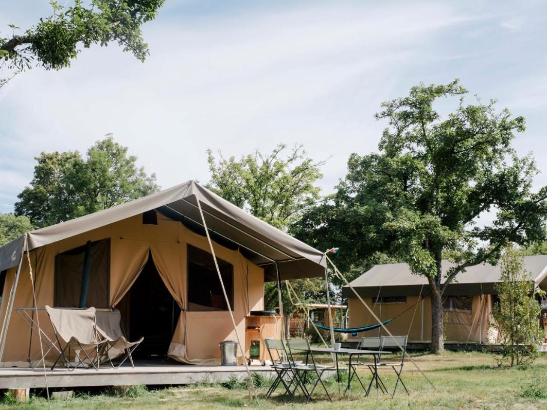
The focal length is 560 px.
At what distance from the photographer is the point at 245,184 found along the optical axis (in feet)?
59.8

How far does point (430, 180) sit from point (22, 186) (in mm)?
23518

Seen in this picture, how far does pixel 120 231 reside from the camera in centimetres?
797

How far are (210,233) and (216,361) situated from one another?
198 cm

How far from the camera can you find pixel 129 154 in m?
25.2

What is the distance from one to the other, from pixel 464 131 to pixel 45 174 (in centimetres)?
2341

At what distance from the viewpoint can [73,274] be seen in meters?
7.64

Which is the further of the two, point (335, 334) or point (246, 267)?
point (335, 334)

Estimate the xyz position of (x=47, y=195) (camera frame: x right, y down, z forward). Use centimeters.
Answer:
(-1160, -50, 2825)

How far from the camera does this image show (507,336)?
9.77 meters

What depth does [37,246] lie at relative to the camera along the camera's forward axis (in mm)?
5915

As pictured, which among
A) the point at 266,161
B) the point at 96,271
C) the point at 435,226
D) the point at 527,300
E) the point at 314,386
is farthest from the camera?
the point at 266,161

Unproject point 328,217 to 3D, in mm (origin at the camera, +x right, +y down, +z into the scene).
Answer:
(1262, 284, 12793)

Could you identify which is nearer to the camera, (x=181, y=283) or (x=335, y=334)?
(x=181, y=283)

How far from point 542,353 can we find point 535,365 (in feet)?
5.96

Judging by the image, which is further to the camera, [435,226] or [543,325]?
[543,325]

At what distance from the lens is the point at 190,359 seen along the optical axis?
7.98 meters

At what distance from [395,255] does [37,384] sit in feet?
27.9

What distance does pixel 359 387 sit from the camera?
22.7 ft

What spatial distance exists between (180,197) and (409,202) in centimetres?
774

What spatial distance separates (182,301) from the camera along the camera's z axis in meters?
8.13

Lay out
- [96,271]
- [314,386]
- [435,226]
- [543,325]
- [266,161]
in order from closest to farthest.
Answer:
1. [314,386]
2. [96,271]
3. [435,226]
4. [543,325]
5. [266,161]

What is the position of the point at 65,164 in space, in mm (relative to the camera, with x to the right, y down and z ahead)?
(-10926, -2104, 28867)
